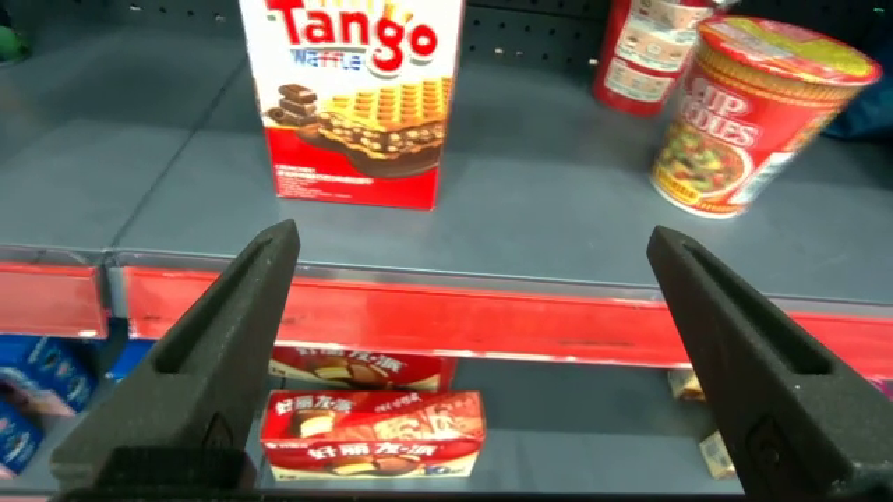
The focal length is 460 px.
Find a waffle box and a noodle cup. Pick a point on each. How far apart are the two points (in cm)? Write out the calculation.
Waffle box: at (349, 96), depth ~ 24.7 cm
Noodle cup: at (755, 113), depth ~ 26.4 cm
Gap across the image ~ 23.4 cm
Depth gap = 26.4 - 24.7 = 1.7 cm
Straight-line distance = sqrt(gap across the image**2 + depth gap**2) = sqrt(23.4**2 + 1.7**2) = 23.5 cm
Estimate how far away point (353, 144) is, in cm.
26.5
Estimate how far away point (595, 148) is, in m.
0.381
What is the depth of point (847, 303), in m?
0.279
